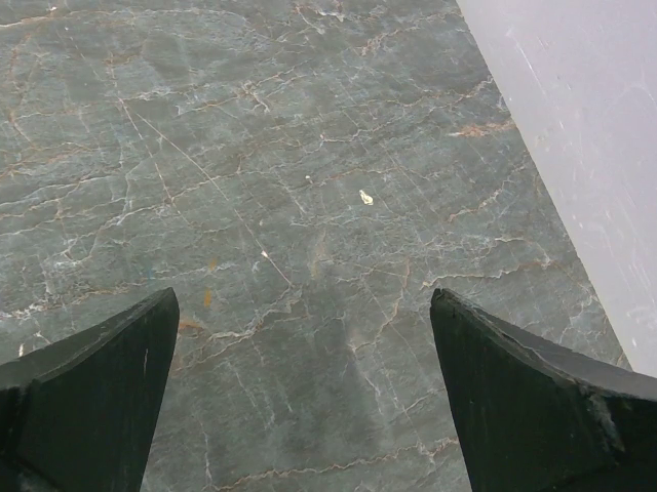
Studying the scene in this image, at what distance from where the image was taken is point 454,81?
33.0 centimetres

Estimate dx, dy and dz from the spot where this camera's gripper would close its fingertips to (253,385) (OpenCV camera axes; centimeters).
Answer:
(-2.3, 4.0, 3.2)

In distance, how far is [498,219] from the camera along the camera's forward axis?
0.282 meters

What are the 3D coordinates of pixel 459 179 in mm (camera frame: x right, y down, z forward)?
(82, -42, 285)

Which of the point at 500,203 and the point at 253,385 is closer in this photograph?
the point at 253,385

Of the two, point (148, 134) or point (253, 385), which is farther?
point (148, 134)

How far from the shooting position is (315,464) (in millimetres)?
177

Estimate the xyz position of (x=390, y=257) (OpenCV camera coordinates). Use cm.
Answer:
(3.3, 0.6, 23.7)

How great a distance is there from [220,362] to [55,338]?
6.2cm

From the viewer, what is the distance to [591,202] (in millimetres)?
320

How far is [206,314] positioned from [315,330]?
1.95 inches

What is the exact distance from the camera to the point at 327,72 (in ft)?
0.924

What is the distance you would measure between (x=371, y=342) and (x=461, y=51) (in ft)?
0.842

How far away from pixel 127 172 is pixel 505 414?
0.594ft

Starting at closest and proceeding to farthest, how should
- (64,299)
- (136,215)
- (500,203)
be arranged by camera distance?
(64,299), (136,215), (500,203)

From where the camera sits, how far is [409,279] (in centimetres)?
23.5

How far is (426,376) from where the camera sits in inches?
8.44

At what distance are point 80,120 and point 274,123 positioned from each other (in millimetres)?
97

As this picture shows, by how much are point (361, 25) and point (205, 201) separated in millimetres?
192

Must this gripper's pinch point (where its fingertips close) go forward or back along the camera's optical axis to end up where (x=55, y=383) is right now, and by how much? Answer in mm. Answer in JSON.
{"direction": "back", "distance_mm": 74}

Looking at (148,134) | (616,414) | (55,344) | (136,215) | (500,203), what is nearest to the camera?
(616,414)

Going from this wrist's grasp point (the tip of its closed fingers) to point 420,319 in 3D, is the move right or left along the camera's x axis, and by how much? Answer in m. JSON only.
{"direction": "right", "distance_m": 0.055}

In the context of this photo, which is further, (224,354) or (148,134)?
(148,134)

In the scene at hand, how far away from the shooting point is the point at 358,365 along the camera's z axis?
0.203 meters

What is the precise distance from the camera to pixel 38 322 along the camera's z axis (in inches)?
6.32

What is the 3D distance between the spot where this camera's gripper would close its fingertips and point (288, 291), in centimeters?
5.8

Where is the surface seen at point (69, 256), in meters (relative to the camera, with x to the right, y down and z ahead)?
(-0.105, 0.004, 0.175)
